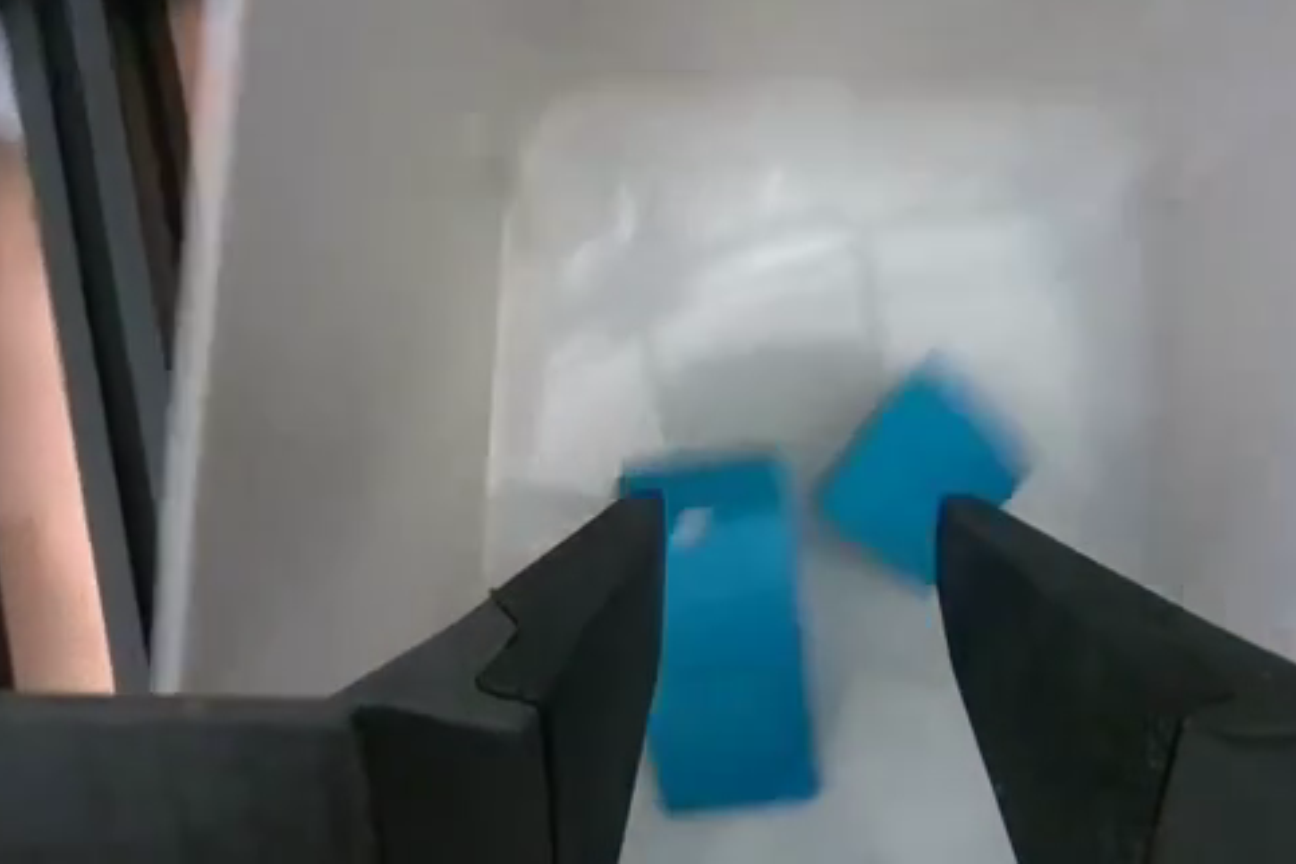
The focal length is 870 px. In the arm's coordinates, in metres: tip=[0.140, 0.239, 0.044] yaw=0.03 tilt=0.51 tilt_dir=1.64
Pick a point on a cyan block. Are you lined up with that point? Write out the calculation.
Cyan block: pixel (731, 712)
Where the gripper would land: (786, 538)
Error right in the image: about -0.009 m
Error up in the image: about -0.028 m
Image right, in the arm's axes = (cos(yaw), sin(yaw)) = (cos(0.03), sin(0.03)) = (1.000, 0.030)
Image up, in the arm's axes = (-sin(yaw), cos(yaw)) = (-0.030, 1.000)
Move = error right * image right + error up * image up = -0.009 * (1.000, 0.030) + (-0.028) * (-0.030, 1.000) = (-0.008, -0.028) m
New position = tip + move = (0.140, 0.239) + (-0.008, -0.028) = (0.132, 0.211) m
Length of the move = sqrt((-0.008)^2 + (-0.028)^2) = 0.029 m
Lined up (within 0.02 m)? 0.029 >= 0.02, so no
